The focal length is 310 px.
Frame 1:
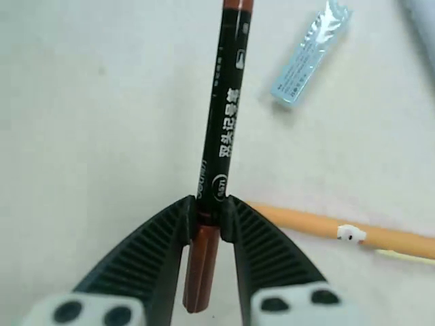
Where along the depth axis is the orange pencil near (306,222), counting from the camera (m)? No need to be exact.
Close to 0.18 m.

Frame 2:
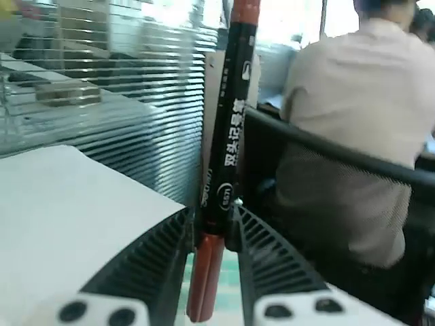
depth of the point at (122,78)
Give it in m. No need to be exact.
The camera is 0.94 m from the point at (122,78).

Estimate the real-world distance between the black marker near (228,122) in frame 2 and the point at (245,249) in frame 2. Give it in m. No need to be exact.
0.05 m

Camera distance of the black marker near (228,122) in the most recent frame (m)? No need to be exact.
0.12 m, roughly.

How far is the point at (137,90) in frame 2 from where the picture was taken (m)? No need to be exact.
It's about 0.99 m away.

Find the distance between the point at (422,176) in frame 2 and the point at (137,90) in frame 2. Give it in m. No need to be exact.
About 0.82 m apart.

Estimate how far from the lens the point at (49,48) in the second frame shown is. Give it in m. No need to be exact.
About 0.74 m from the camera.

